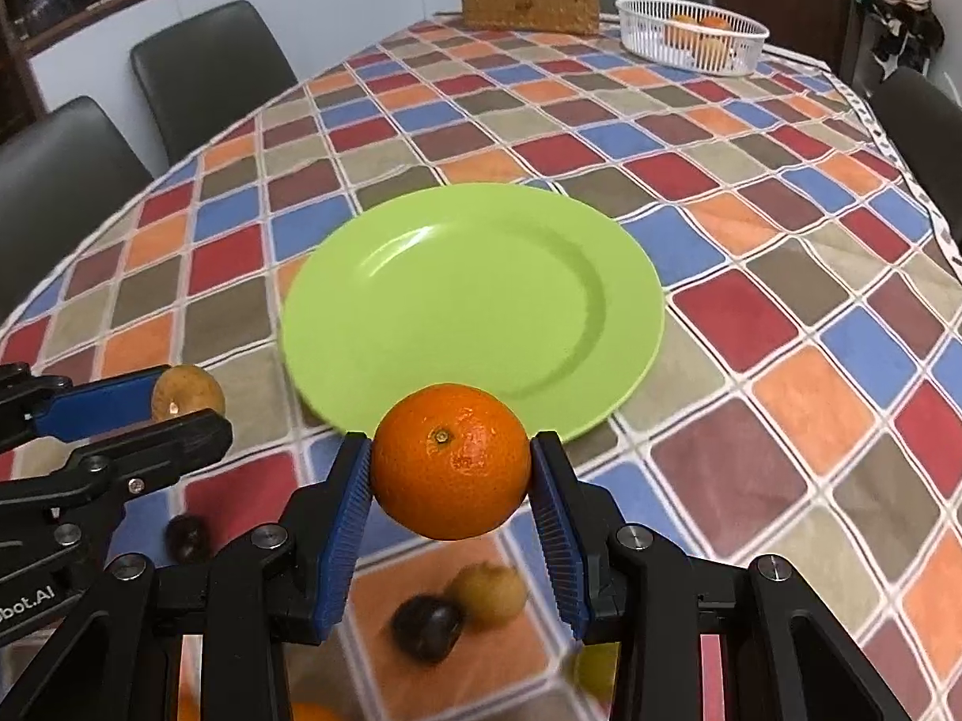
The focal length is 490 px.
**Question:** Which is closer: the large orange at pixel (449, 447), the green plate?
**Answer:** the large orange

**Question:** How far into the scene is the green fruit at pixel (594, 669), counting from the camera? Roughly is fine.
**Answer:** approximately 134 mm

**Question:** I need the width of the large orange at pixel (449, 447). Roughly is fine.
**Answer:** approximately 37 mm

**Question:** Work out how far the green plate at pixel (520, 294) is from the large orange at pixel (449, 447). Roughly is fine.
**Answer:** approximately 198 mm

